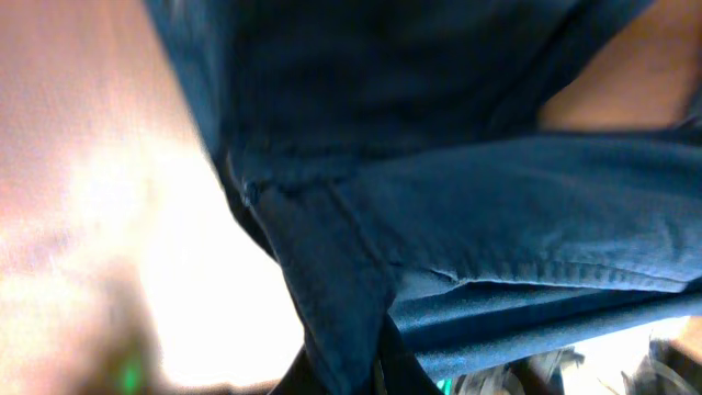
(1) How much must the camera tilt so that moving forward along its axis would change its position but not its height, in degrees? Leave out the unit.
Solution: 57
